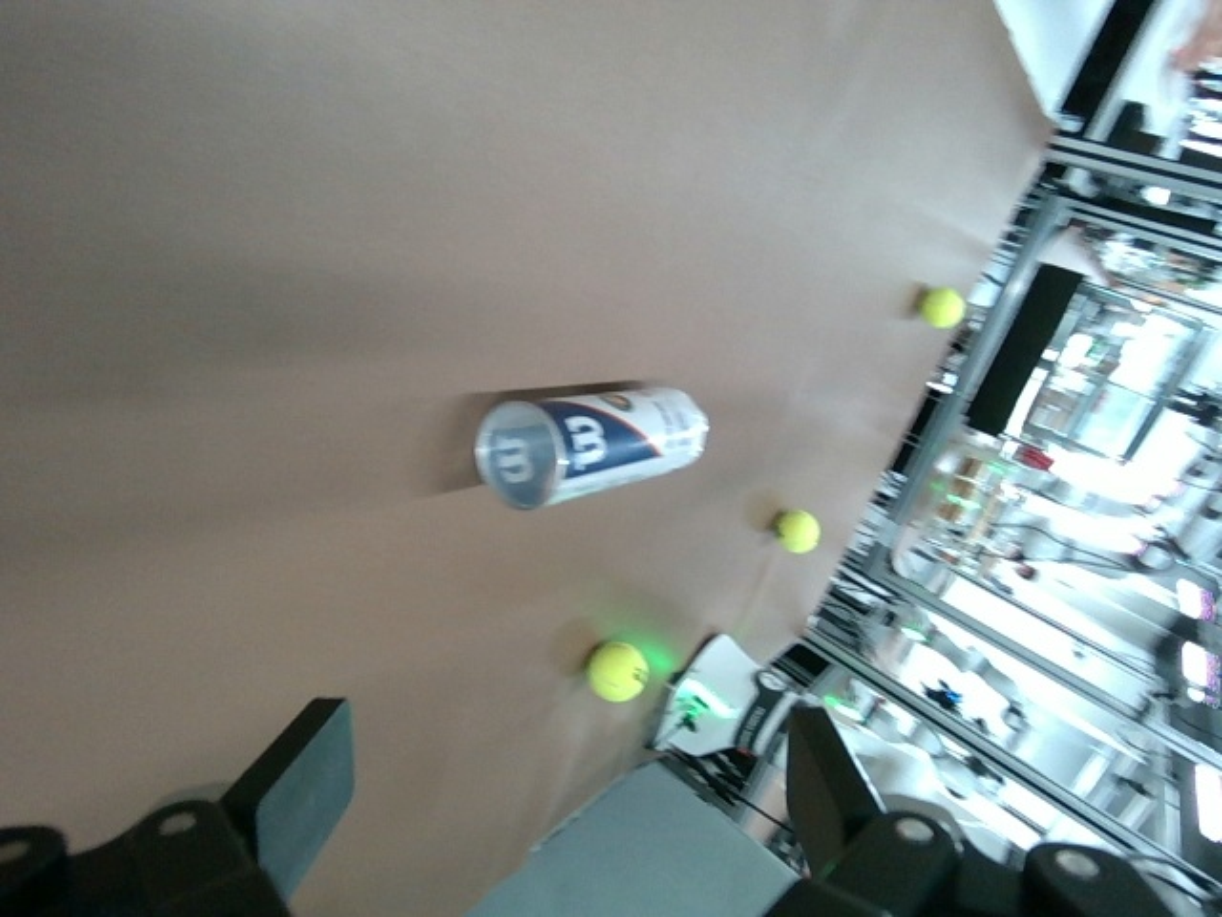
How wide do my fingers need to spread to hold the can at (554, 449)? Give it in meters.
0.070

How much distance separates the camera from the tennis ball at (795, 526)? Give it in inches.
46.3

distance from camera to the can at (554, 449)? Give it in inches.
19.4

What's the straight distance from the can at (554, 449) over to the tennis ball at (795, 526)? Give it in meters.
0.763

